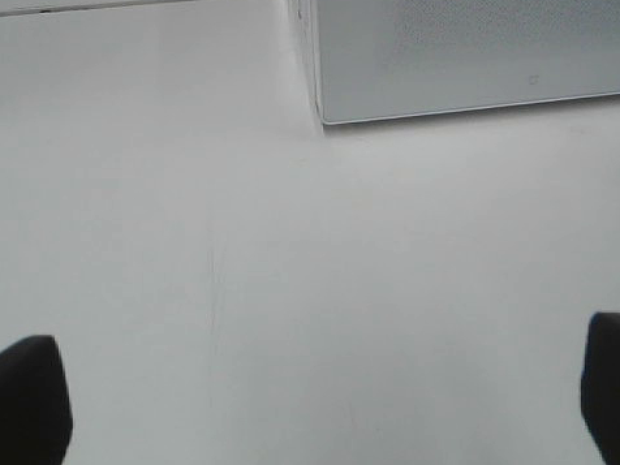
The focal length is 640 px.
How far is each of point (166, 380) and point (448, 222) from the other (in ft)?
0.761

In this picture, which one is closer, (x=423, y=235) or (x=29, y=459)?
(x=29, y=459)

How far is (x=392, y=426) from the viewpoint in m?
0.383

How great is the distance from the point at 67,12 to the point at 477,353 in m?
0.588

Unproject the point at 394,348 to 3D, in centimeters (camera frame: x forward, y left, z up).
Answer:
(41.8, -5.5, -7.5)

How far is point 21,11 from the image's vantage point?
0.733 metres

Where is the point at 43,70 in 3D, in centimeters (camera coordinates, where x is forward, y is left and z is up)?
(65.2, 26.6, 16.2)

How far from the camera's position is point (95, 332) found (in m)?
0.441

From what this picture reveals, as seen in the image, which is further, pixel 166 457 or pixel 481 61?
pixel 481 61

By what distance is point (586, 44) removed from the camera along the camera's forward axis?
1.677 ft

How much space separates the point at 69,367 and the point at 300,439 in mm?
159

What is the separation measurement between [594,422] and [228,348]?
0.328 metres

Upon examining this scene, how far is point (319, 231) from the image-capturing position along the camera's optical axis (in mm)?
488

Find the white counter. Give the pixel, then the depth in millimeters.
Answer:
(306, 321), 435 millimeters

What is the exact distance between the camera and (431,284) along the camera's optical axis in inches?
17.66

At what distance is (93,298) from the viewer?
460mm

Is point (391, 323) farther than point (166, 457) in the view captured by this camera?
Yes

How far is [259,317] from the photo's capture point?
440mm
